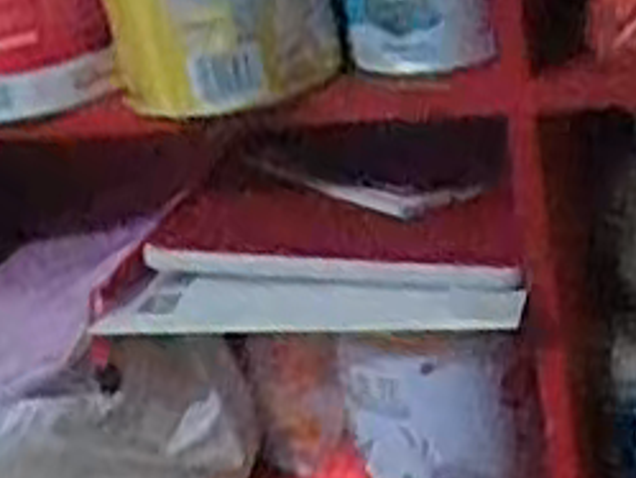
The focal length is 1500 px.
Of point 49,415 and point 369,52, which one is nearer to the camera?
point 369,52

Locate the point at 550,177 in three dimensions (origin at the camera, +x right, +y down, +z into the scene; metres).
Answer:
(0.134, -0.035, 0.854)

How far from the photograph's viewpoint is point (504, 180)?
0.833 m

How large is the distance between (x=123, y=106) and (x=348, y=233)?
0.191 meters

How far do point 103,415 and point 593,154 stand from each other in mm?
325

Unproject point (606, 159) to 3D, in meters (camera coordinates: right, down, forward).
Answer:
(0.161, -0.044, 0.827)

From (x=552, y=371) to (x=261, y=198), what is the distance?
22.3 cm

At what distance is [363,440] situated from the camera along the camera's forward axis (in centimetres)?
89.6

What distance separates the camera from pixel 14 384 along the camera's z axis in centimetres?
88.9

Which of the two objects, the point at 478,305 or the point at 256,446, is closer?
the point at 478,305

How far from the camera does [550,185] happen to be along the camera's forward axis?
862 millimetres

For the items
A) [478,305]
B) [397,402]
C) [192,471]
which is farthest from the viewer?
[192,471]

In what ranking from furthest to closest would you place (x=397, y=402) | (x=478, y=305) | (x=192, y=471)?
(x=192, y=471)
(x=397, y=402)
(x=478, y=305)

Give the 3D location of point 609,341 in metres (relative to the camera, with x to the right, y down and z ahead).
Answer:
(0.166, 0.059, 0.848)

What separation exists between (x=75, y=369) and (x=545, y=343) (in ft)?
0.890

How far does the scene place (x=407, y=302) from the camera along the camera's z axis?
31.26 inches

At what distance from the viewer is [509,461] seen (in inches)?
33.97

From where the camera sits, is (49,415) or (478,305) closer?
(478,305)

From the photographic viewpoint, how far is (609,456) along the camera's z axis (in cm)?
87.2

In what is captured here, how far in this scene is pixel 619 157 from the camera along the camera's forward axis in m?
0.822

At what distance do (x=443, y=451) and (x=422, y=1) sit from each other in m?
0.263

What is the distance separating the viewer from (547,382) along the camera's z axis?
82.8 centimetres

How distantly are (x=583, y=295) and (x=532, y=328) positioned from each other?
0.038m
